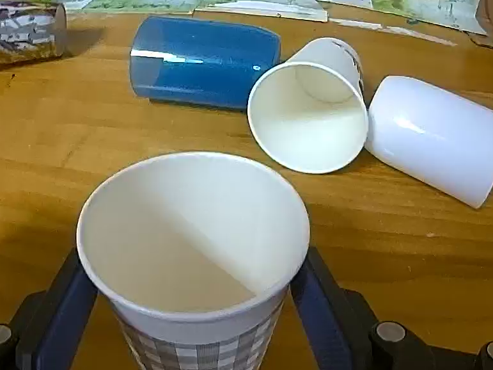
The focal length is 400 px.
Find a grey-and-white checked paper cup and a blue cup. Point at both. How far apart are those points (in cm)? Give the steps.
Grey-and-white checked paper cup: pixel (194, 244), depth ≈ 12.9 cm
Blue cup: pixel (187, 59), depth ≈ 26.2 cm
Gap in the image plane ≈ 9.3 cm
Depth gap = 26.2 − 12.9 = 13.3 cm
Total distance = √(gap in the image plane² + depth gap²) = √(9.3² + 13.3²) = 16.2 cm
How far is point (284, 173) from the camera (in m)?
0.242
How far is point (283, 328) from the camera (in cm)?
16.9
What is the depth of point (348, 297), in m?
0.087
